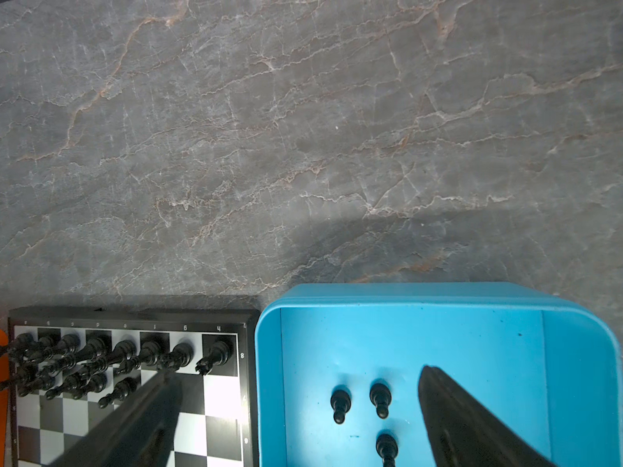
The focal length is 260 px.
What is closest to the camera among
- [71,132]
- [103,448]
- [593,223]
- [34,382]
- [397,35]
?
[103,448]

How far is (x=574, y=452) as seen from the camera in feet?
0.522

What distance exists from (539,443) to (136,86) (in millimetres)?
424

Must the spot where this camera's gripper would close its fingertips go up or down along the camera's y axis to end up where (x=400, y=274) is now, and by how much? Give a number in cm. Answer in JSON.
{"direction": "up", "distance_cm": 2.1}

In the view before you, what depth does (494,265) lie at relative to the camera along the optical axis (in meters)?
0.190

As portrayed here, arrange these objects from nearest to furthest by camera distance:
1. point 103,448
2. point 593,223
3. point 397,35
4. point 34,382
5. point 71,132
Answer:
point 103,448, point 593,223, point 397,35, point 34,382, point 71,132

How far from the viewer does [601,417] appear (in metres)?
0.137

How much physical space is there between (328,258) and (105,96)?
0.892ft

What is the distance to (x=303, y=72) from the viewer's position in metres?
0.217

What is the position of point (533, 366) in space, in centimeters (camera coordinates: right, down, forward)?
(14.7, 8.3, 18.4)

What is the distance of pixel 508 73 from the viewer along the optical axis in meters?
0.189

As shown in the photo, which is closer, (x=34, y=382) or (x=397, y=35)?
(x=397, y=35)

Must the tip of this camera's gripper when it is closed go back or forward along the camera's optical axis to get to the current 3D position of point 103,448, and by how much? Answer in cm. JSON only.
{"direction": "back", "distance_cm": 3.7}

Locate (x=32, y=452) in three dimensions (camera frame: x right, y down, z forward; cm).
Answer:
(-28.3, 20.8, 25.0)

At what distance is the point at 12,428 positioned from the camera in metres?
0.256

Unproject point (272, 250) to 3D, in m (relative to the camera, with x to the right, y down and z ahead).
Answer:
(-0.034, 0.014, 0.221)

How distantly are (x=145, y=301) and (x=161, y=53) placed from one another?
0.224 meters

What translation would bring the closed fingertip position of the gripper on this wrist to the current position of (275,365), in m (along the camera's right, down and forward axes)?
(-0.022, 0.042, 0.100)

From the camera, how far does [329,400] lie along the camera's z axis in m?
0.208

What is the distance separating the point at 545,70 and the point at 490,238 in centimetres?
11.2

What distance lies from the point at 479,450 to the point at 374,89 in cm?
20.8

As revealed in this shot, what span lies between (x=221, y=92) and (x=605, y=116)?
279 mm

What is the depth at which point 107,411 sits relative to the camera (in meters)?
0.232

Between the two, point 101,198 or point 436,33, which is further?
point 101,198

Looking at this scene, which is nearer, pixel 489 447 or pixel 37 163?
pixel 489 447

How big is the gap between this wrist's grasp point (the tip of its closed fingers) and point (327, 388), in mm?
132

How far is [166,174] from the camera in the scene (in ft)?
0.790
